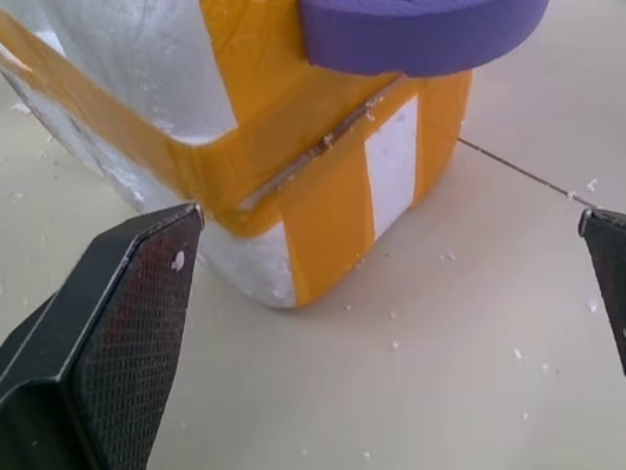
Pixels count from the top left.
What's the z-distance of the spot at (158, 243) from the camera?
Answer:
About 8.2 cm.
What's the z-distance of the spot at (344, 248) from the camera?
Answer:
About 26.1 cm.
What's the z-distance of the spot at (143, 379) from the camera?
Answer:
About 7.5 cm.
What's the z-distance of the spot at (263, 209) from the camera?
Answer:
About 19.0 cm.
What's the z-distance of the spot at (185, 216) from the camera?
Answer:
About 9.4 cm.
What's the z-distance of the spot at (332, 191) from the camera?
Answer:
About 22.1 cm.
